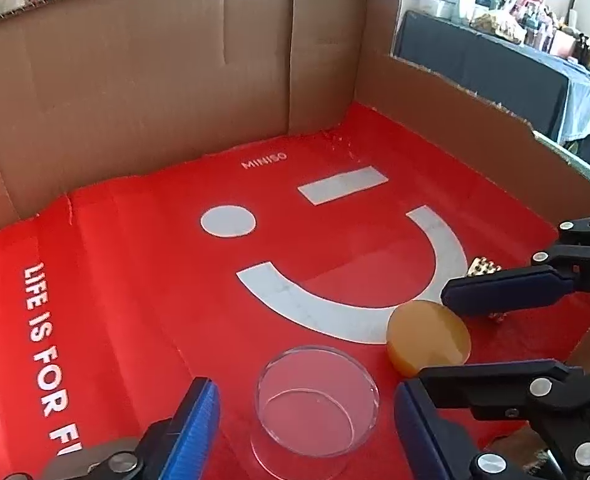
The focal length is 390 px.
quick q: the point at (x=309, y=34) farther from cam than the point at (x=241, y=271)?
Yes.

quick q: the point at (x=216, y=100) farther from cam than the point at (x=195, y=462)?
Yes.

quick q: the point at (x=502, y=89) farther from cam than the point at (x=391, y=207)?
Yes.

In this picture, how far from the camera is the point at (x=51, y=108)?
7.5 inches.

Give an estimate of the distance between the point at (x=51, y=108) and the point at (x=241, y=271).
6.1 inches.

